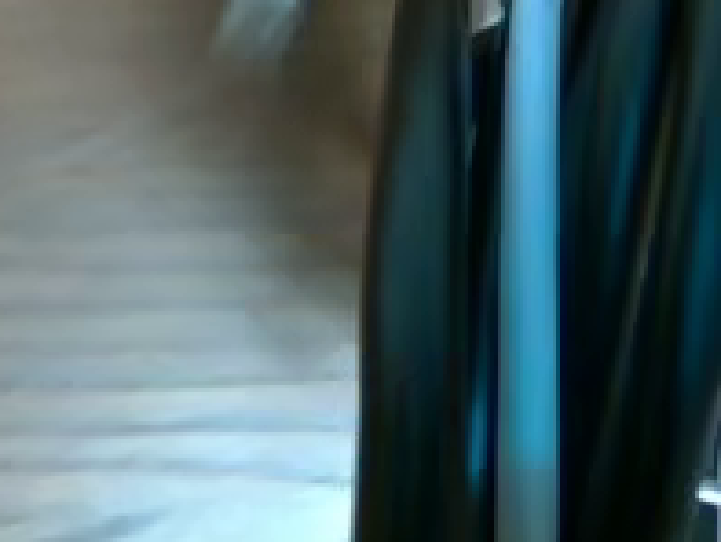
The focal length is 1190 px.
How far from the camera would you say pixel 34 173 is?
0.215 metres

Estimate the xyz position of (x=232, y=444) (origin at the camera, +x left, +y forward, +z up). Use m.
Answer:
(0.023, 0.224, -0.031)

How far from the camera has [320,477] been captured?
0.226 m

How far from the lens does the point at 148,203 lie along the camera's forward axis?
21.6cm

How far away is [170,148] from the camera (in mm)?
214

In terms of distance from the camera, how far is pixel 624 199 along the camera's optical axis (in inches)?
2.37

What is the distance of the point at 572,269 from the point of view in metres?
0.060

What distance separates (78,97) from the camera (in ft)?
0.697

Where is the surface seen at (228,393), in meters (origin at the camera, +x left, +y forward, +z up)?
(0.023, 0.222, -0.022)

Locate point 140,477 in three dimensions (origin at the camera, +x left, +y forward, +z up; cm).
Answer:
(3.9, 22.5, -3.7)

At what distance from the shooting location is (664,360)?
57mm

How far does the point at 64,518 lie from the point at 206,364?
38mm

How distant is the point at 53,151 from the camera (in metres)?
0.214
